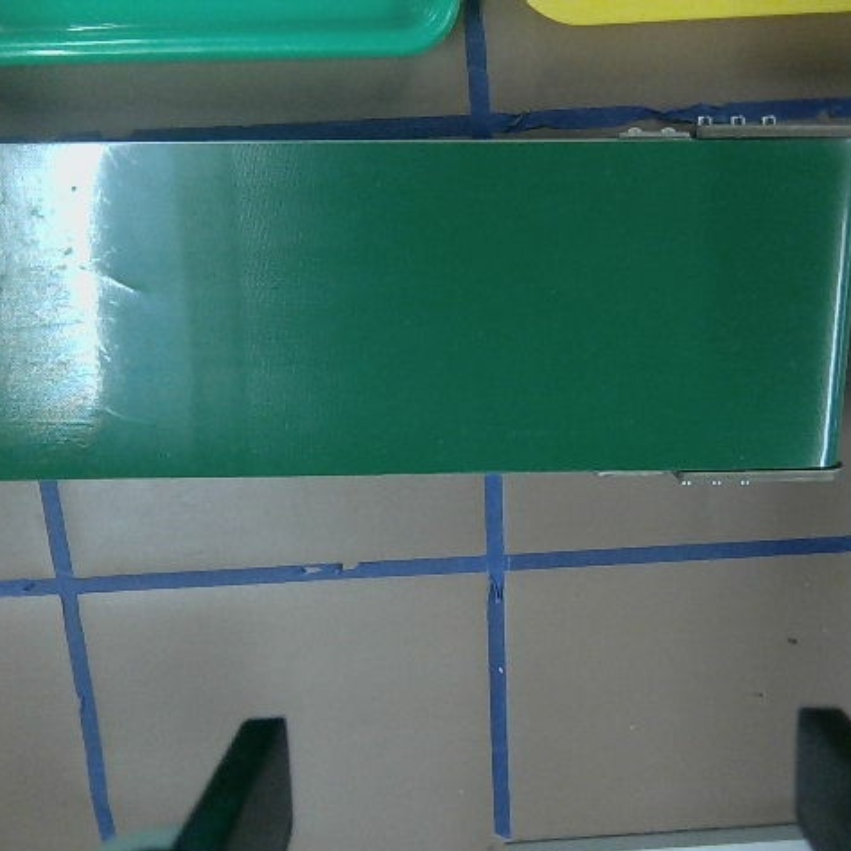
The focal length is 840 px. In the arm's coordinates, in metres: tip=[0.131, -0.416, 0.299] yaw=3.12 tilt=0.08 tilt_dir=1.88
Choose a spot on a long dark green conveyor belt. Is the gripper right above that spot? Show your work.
Long dark green conveyor belt: pixel (367, 306)
Going straight down, the gripper lands at: (489, 463)
Error right in the image: about -0.054 m
Error up in the image: about 0.075 m
Image right, in the arm's axes = (cos(yaw), sin(yaw)) = (cos(3.12), sin(3.12)) = (-1.000, 0.022)
Image up, in the arm's axes = (-sin(yaw), cos(yaw)) = (-0.022, -1.000)
Move = error right * image right + error up * image up = -0.054 * (-1.000, 0.022) + 0.075 * (-0.022, -1.000) = (0.052, -0.076) m
Target = tip + move = (0.131, -0.416) + (0.052, -0.076) = (0.183, -0.492) m
Length of the move = sqrt(0.052^2 + (-0.076)^2) = 0.092 m
Lined up (within 0.02 m)? 0.092 >= 0.02, so no
